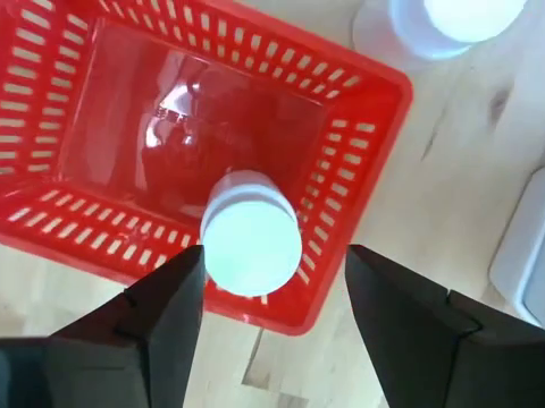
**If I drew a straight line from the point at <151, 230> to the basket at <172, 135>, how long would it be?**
I get 5.1 cm.

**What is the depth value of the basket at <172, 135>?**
Looks like 18.9 cm.

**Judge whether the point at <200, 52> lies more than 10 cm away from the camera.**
Yes

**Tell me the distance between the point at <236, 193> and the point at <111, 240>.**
~7.1 cm

